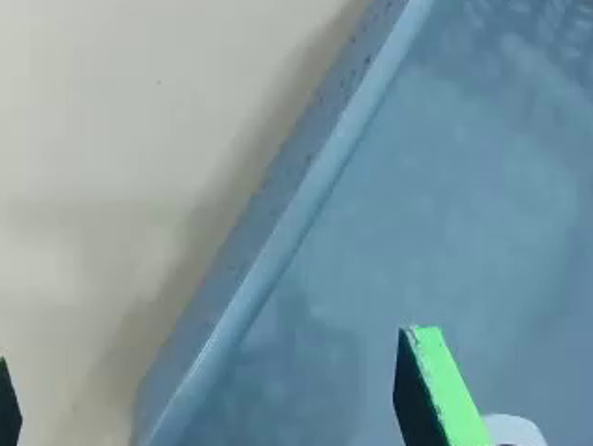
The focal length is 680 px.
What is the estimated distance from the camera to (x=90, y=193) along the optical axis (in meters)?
0.240

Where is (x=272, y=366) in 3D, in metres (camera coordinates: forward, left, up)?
(0.251, 0.009, -0.054)

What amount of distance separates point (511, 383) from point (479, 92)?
0.410 ft

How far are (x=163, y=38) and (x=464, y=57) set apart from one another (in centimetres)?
12.7

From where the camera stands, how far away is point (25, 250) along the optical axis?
0.233 metres

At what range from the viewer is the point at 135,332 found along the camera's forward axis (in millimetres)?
242

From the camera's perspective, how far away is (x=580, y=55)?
0.985 feet

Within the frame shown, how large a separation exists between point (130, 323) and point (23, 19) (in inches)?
4.79

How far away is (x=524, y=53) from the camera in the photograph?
0.953 feet

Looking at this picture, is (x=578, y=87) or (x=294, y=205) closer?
(x=294, y=205)

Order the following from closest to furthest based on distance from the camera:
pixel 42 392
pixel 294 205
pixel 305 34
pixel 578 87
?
pixel 294 205, pixel 42 392, pixel 305 34, pixel 578 87

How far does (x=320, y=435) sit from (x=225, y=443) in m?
0.037

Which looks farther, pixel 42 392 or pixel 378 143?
pixel 378 143

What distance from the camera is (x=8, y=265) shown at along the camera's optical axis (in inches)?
9.08

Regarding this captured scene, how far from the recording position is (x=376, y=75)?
13.8 centimetres

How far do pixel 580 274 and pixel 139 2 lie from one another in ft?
0.733

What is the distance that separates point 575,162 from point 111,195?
8.01 inches

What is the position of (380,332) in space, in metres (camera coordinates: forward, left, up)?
(0.264, -0.033, -0.043)

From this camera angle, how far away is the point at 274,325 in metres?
0.252

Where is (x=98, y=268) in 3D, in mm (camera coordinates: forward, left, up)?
(240, 72, -17)

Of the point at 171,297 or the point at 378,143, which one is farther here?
the point at 378,143

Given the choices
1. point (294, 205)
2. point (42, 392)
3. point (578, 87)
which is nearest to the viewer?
point (294, 205)

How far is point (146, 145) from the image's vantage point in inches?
9.73
